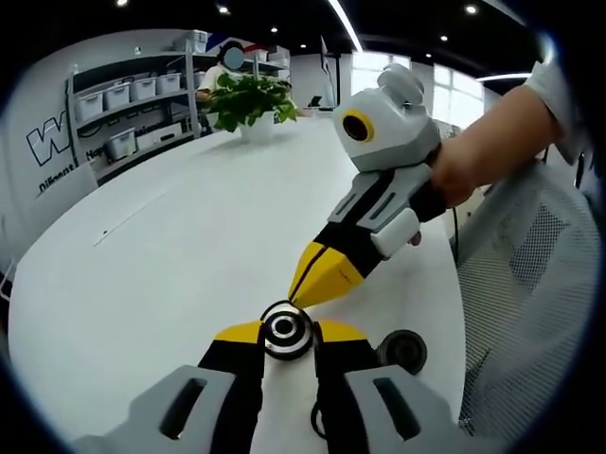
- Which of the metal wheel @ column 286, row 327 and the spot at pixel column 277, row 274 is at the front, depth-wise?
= metal wheel @ column 286, row 327
